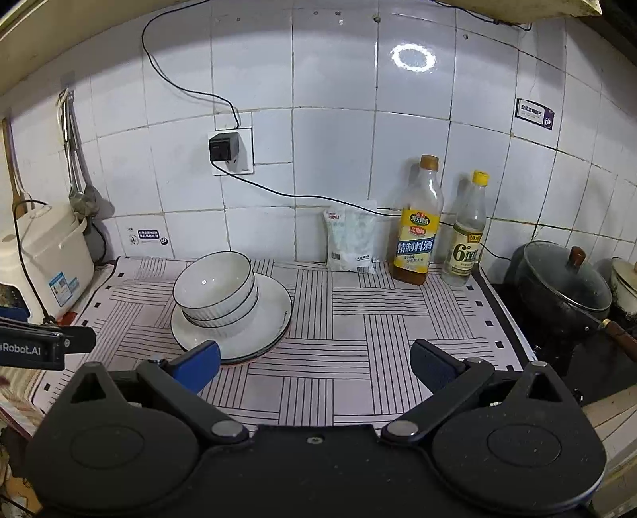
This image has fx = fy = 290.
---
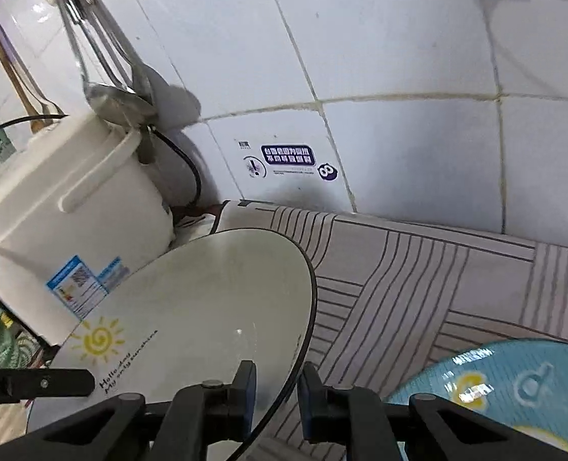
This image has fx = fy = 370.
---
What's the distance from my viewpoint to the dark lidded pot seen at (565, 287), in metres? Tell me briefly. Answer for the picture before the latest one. 0.397 m, roughly.
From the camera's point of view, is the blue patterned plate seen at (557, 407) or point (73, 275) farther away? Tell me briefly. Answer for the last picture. The more distant is point (73, 275).
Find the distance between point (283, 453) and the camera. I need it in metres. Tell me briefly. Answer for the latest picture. I'd say 0.211 m.
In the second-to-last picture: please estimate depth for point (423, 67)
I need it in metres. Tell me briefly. It's 0.410 m away.
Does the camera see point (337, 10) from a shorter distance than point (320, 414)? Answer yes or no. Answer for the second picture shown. No
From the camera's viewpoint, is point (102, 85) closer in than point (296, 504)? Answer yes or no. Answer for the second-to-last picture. No
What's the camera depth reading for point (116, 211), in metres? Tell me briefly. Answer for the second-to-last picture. It's 0.584 m away.
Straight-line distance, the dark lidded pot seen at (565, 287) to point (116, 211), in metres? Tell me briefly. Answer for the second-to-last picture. Close to 0.974 m.
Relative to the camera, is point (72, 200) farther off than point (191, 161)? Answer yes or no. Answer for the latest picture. No
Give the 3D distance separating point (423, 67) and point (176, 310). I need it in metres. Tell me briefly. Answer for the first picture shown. Close to 0.603 m.
